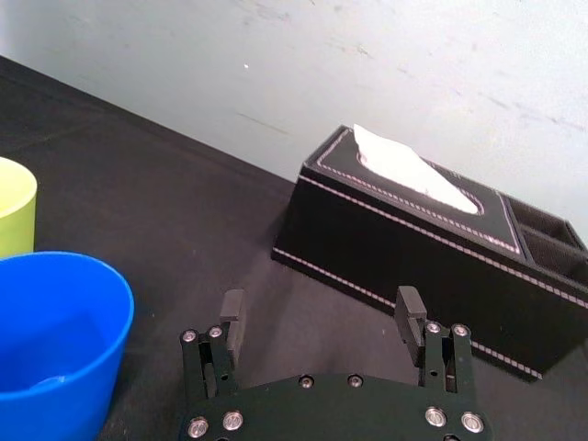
Between the spot at pixel [172, 257] and the spot at pixel [52, 87], the nearer to the camera turns out to be the spot at pixel [172, 257].
Of the spot at pixel [519, 325] and the spot at pixel [476, 170], the one with the larger depth is the spot at pixel [476, 170].
Depth-wise, of the spot at pixel [121, 112] and the spot at pixel [404, 30], the nearer is the spot at pixel [121, 112].
The distance of the spot at pixel [84, 273] from the spot at pixel [172, 257] is about 12.7 cm.
The range from the camera to the spot at pixel [84, 273] is 15.7 cm.
Going straight from the spot at pixel [121, 112] to the spot at pixel [52, 87] covers 9.3 cm.
